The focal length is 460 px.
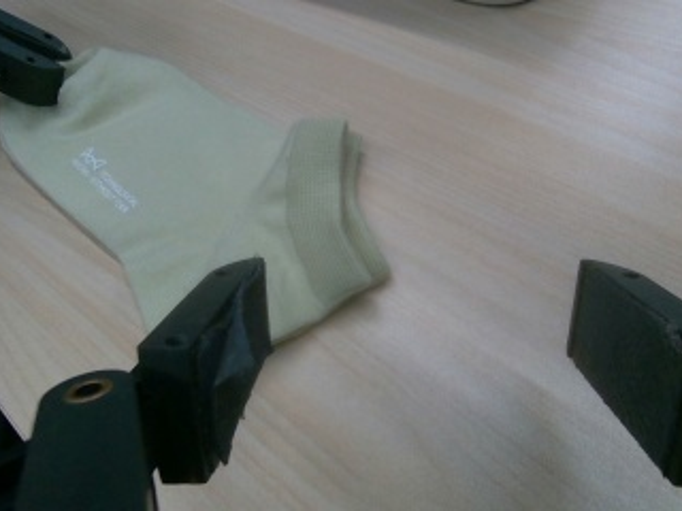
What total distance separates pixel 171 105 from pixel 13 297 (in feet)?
0.345

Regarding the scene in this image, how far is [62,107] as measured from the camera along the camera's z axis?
0.746 ft

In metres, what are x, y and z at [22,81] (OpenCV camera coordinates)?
(-0.142, -0.078, 0.217)

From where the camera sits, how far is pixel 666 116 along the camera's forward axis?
0.547ft

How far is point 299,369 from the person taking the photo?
0.465ft

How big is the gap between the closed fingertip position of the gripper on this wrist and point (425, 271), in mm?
41

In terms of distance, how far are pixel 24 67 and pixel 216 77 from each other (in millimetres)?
80

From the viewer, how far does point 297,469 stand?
12.6 cm

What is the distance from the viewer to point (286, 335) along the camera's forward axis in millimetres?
148

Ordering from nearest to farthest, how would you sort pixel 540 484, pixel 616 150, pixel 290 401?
pixel 540 484 < pixel 290 401 < pixel 616 150

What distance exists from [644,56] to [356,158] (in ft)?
0.428

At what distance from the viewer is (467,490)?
11.5cm

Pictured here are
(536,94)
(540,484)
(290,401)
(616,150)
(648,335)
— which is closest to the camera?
(648,335)

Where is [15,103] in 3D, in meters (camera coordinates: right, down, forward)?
(-0.155, -0.073, 0.233)

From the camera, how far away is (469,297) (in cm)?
14.4

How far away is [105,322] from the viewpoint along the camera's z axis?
0.540ft

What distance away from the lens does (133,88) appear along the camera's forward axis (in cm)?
23.4

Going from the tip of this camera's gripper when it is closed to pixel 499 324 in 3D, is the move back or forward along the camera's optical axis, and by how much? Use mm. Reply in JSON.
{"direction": "forward", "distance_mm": 26}

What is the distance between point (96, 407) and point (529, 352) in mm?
111

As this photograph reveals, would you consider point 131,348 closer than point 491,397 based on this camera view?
No

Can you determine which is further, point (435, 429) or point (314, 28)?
point (314, 28)

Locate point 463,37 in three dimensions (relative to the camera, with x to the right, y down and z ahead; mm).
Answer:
(58, -103, 213)

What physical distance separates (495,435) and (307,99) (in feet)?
0.516

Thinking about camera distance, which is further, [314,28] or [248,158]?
[314,28]

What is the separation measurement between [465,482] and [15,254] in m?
0.185

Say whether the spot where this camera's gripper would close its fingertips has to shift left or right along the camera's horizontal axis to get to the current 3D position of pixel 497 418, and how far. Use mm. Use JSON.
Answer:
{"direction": "right", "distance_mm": 25}

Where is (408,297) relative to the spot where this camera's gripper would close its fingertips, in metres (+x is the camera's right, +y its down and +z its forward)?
(0.004, 0.007, 0.036)
